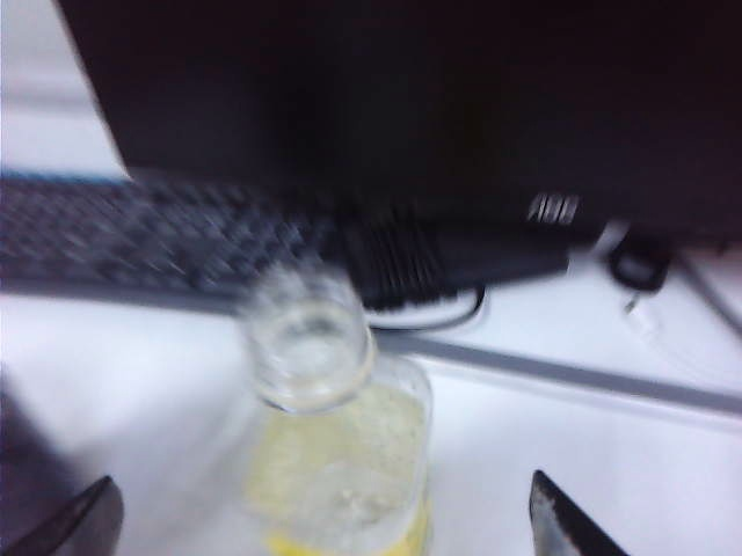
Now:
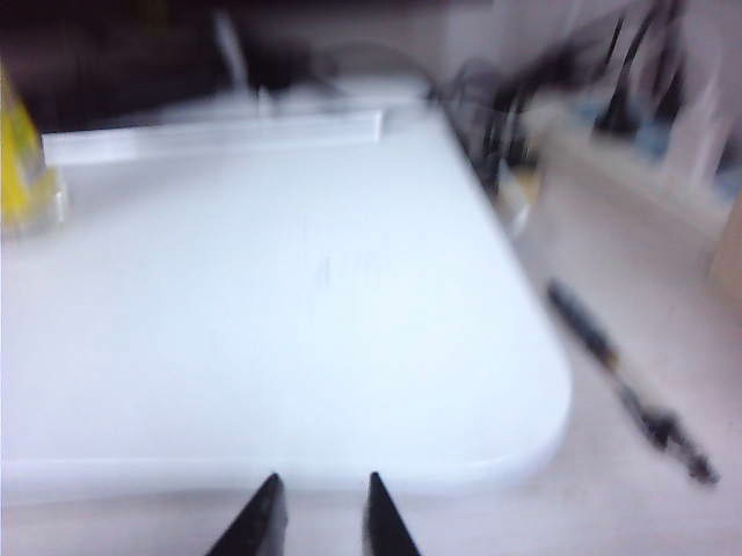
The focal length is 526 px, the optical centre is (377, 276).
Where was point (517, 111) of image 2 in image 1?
out of view
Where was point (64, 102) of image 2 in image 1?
[388, 289]
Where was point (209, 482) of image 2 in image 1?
out of view
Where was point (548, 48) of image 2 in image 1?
out of view
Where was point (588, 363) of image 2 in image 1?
out of view
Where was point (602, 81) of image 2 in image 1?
out of view
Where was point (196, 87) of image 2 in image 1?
[545, 270]
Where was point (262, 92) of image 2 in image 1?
[633, 288]
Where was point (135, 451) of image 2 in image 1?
out of view
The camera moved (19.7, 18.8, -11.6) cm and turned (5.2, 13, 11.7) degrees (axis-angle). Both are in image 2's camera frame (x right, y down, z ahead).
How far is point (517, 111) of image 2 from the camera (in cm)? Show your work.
Same point in image 1: out of view, so can't triangulate
Depth ≈ 50.6 cm
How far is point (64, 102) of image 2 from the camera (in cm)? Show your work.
Same point in image 1: (388, 289)
Lens distortion: small
Corrected for the turn = (388, 289) rotated by (-5.2, -13, -11.7) degrees = (275, 347)
Disparity in y = 347 - 102 = 245 px
Pixels from centre = 347 - 276 = 71 px
Depth = (focal length × move down - pixels from centre × move ahead) / disparity = (526 × 18.8 - 71 × (-11.6)) / 245 = (9888.8 - (-823.6)) / 245 = 10712.4 / 245 = 43.7 cm
